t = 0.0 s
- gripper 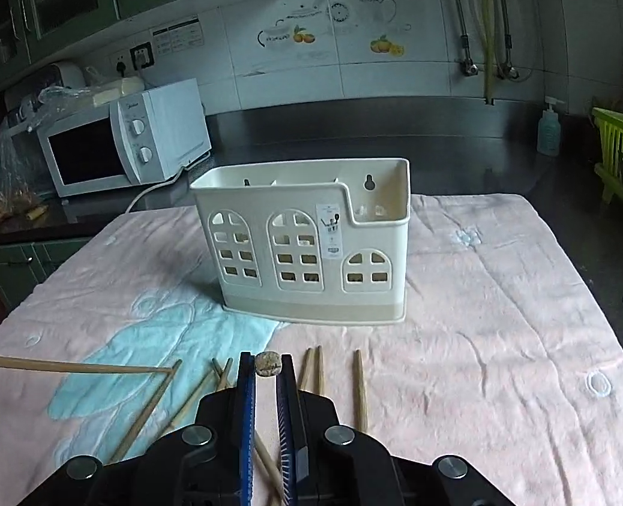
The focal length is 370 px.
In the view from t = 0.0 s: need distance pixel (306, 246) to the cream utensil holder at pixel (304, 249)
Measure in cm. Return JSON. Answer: {"value_cm": 0.4}
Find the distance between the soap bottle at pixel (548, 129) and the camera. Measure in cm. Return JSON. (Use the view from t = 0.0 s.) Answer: {"value_cm": 81.6}
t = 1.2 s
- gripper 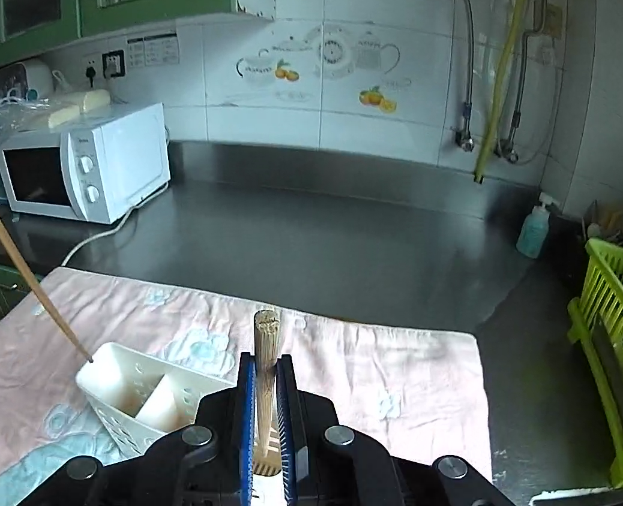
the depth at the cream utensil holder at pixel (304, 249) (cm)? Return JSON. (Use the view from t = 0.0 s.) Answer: {"value_cm": 32.3}
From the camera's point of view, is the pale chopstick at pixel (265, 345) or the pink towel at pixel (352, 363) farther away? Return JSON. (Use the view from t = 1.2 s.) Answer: {"value": "pink towel"}
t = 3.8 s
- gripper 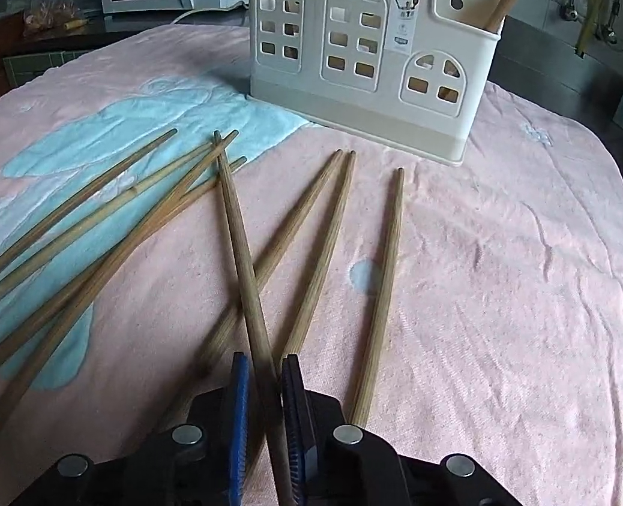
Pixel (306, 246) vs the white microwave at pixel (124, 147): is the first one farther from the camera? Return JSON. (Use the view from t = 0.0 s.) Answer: {"value": false}
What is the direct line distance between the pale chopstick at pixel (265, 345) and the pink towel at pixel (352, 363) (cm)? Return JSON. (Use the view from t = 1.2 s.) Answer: {"value_cm": 41.3}
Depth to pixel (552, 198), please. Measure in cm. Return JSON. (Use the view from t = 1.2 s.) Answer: {"value_cm": 76.9}
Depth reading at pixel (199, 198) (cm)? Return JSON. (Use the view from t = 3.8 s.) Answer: {"value_cm": 20.8}
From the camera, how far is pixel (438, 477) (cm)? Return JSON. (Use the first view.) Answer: {"value_cm": 6.4}
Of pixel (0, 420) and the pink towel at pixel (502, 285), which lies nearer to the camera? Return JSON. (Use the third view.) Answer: {"value": "pixel (0, 420)"}
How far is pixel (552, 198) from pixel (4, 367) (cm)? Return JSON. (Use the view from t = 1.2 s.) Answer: {"value_cm": 117.0}
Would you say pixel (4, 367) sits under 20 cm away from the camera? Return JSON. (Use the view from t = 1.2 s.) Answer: {"value": false}
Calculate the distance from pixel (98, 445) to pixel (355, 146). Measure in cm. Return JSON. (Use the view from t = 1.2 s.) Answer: {"value_cm": 90.6}
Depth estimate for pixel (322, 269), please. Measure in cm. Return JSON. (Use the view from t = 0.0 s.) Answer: {"value_cm": 33.1}
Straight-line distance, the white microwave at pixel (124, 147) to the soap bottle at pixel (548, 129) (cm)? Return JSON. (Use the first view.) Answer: {"value_cm": 112.1}
